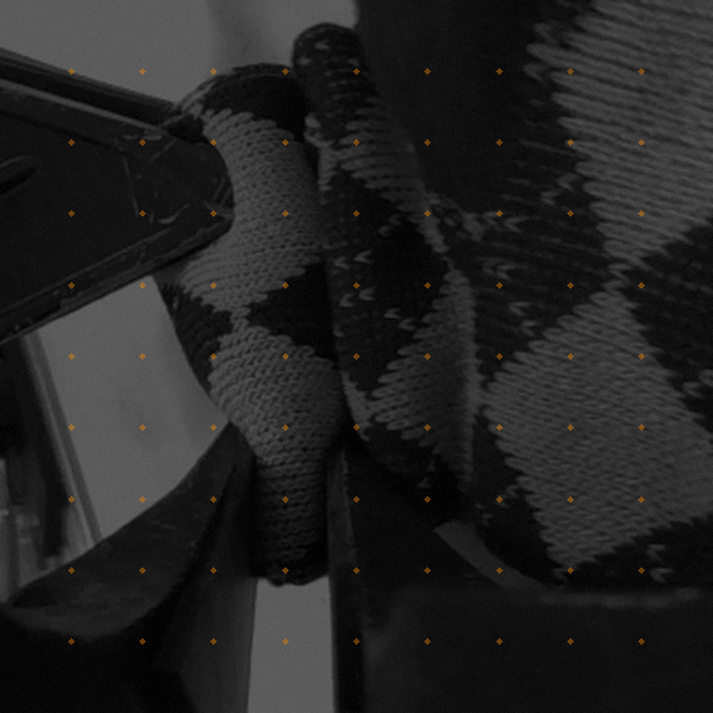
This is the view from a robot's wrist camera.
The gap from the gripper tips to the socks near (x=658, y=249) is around 8 cm.
